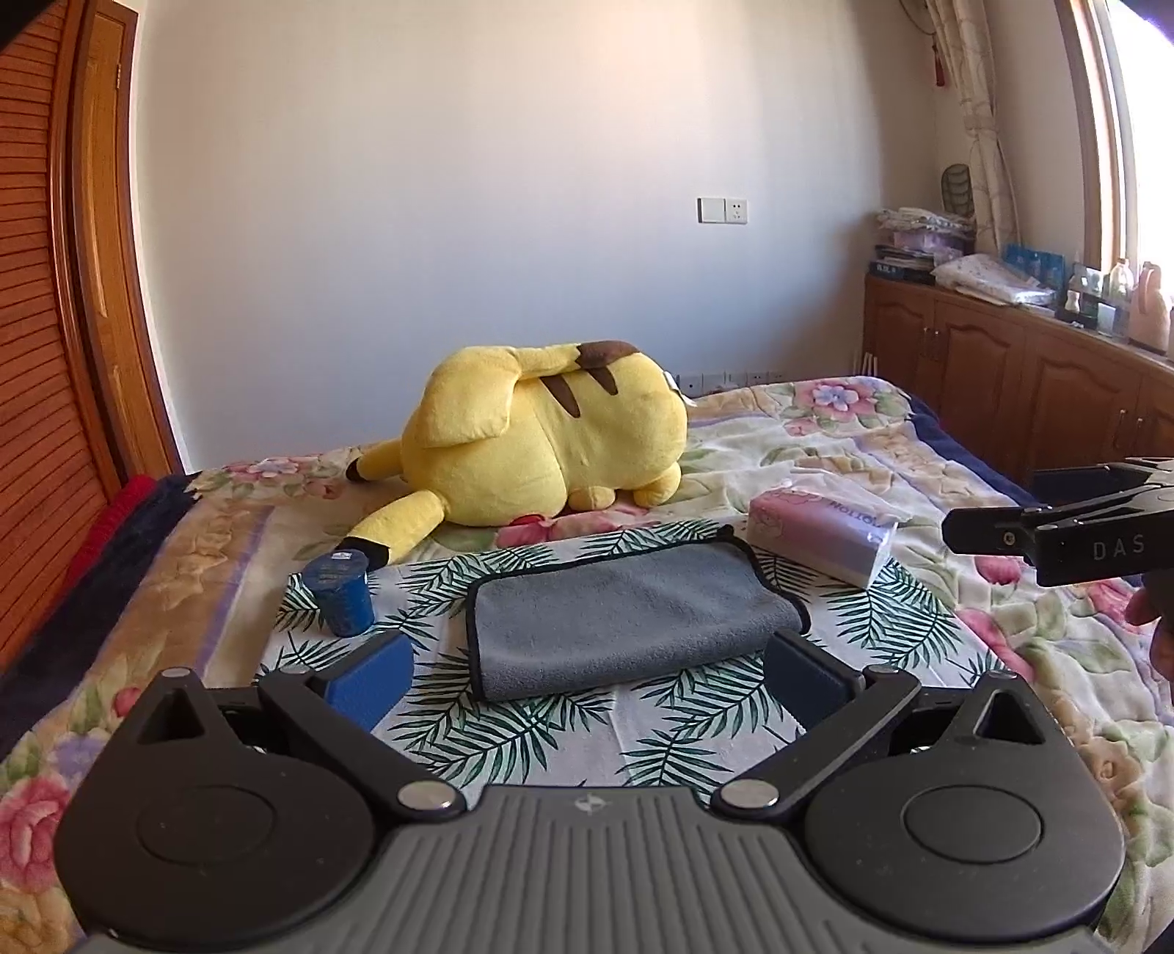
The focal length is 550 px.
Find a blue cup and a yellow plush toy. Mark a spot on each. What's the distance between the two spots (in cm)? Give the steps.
Blue cup: at (342, 591), depth ≈ 44.7 cm
Yellow plush toy: at (544, 448), depth ≈ 66.7 cm
Offset in the image plane ≈ 22.0 cm
Depth offset = 66.7 - 44.7 = 22.0 cm
Distance = √(offset in the image plane² + depth offset²) = √(22.0² + 22.0²) = 31.1 cm
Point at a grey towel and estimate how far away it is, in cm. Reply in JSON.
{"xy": [624, 624], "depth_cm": 46.7}
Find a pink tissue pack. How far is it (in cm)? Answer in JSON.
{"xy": [822, 533], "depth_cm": 51.6}
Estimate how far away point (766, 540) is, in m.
0.57
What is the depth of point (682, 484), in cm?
76.5
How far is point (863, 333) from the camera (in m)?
1.75
